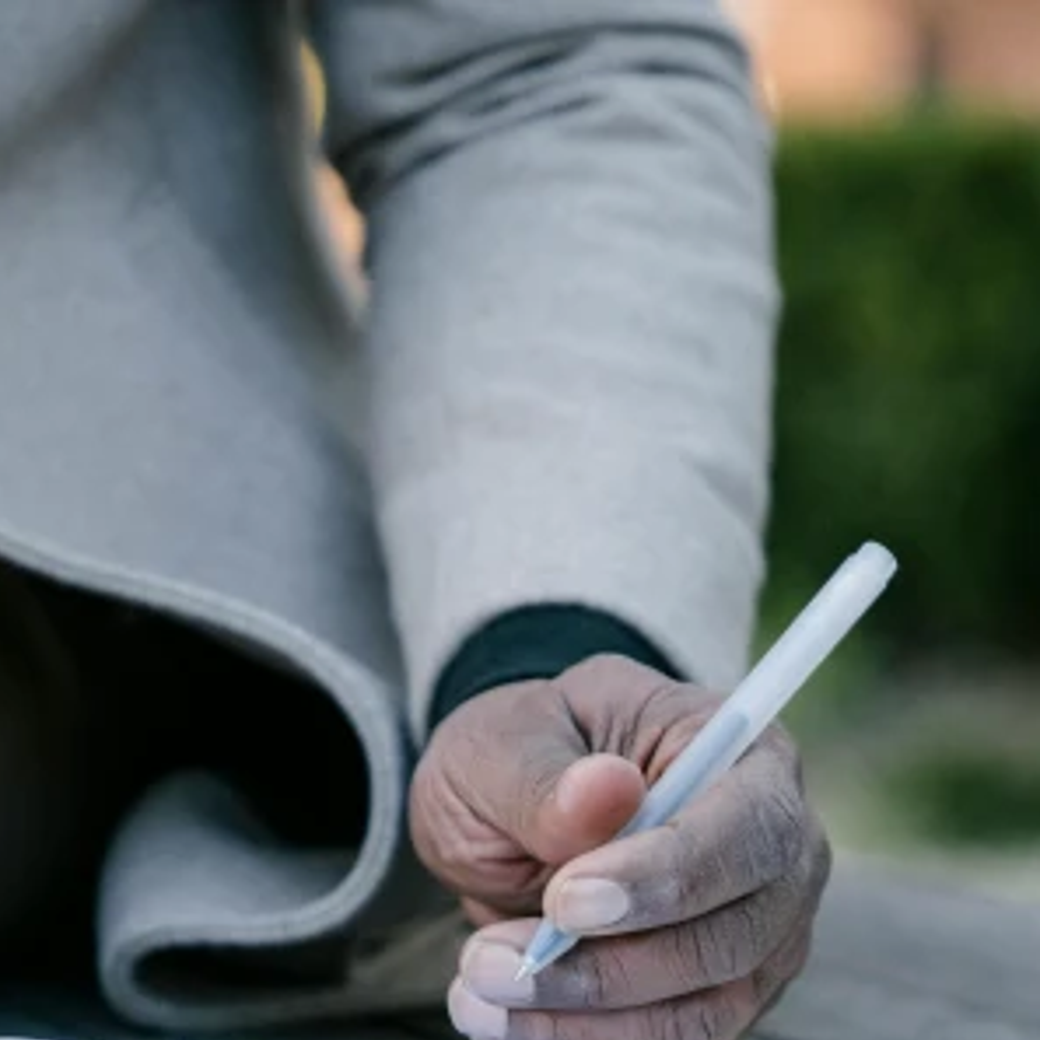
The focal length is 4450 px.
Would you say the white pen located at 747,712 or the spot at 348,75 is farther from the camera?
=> the spot at 348,75
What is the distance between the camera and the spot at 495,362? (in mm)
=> 1069 mm
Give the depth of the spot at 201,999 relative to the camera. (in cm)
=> 104.3 cm
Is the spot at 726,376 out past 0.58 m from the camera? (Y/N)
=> Y
